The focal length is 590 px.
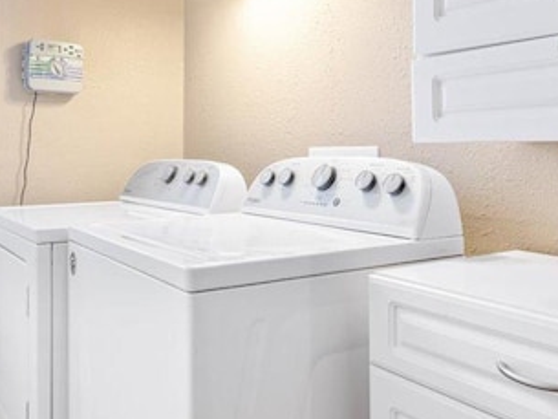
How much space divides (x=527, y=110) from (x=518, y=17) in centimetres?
16

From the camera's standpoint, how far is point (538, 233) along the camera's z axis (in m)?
1.42

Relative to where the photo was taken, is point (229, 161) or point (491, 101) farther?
point (229, 161)

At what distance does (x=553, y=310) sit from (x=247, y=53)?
166 cm

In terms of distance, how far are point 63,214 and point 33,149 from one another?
60 centimetres

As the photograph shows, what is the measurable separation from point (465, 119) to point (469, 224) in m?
0.48

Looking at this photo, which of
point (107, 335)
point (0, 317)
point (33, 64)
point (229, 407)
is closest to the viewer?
point (229, 407)

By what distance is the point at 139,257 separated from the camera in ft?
3.75

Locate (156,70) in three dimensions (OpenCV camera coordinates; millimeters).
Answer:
(-572, -646, 2637)

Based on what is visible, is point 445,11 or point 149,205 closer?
point 445,11

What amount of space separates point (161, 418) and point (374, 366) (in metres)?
0.40

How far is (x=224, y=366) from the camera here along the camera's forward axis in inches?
41.6

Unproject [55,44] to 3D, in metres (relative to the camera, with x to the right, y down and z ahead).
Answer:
(-0.91, -0.67, 2.27)

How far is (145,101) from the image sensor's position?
8.59 ft

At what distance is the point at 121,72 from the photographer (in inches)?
99.8

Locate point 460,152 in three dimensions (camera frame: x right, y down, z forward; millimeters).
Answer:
(466, -152, 1570)

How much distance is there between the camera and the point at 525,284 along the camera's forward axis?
107 centimetres

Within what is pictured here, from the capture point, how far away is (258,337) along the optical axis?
1099 millimetres

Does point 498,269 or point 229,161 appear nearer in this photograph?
point 498,269

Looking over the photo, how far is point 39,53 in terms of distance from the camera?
2226 millimetres

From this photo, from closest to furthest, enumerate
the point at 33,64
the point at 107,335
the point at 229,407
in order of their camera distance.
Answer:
1. the point at 229,407
2. the point at 107,335
3. the point at 33,64

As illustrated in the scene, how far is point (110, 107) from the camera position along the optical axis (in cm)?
252

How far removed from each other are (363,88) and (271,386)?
101 cm
